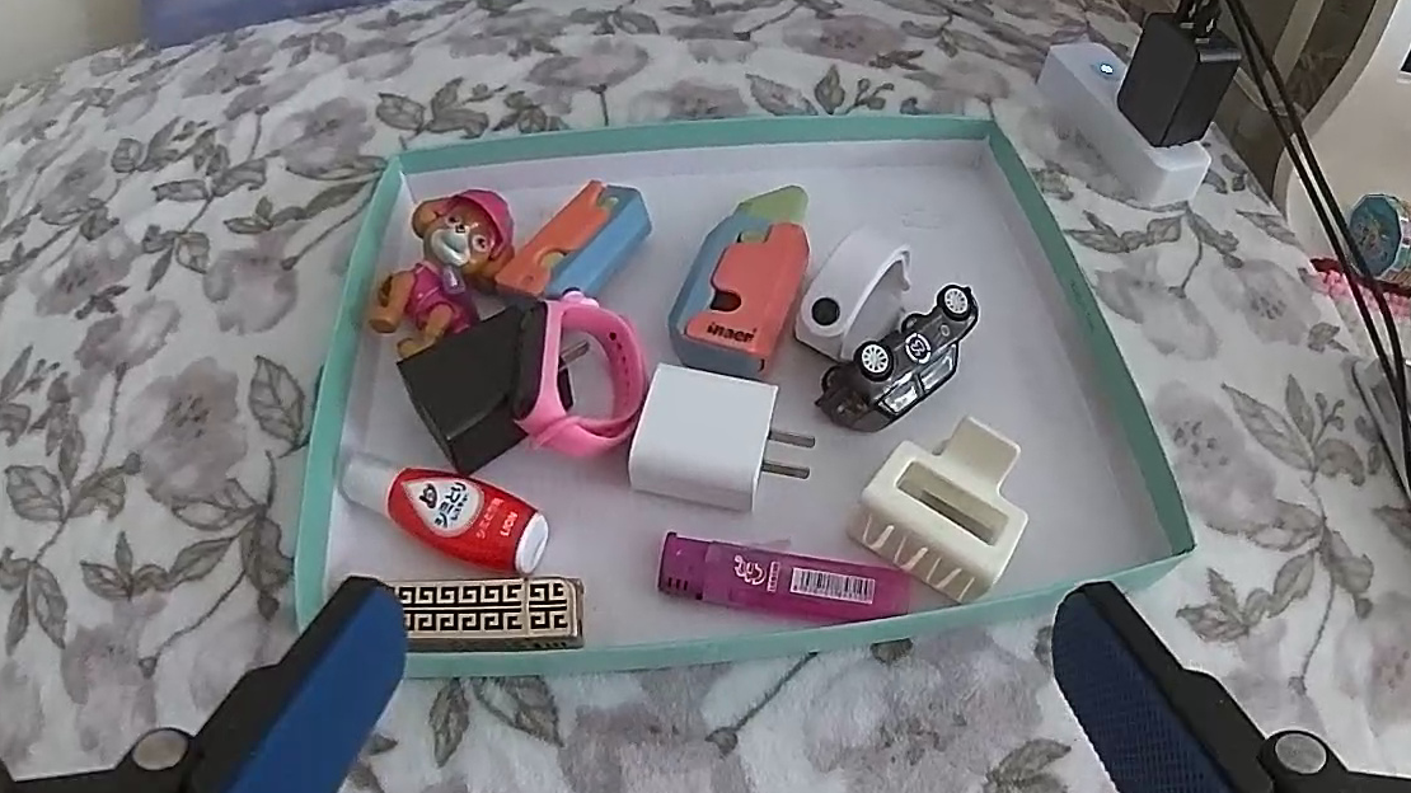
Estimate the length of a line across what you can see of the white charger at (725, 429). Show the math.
Actual size: about 4.4 cm
Endpoints: (711, 504), (736, 377)
Apparent size = sqrt((736 - 711)^2 + (504 - 377)^2) = 129 px
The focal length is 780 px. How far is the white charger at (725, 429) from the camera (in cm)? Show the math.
Depth = focal length * actual size / apparent size = 780 * 4.4 / 129 = 26.6 cm
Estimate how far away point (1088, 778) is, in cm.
20.9
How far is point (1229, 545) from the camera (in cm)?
25.9
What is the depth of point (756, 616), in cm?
24.4
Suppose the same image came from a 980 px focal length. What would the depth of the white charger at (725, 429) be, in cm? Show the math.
Depth = focal length * actual size / apparent size = 980 * 4.4 / 129 = 33.4 cm
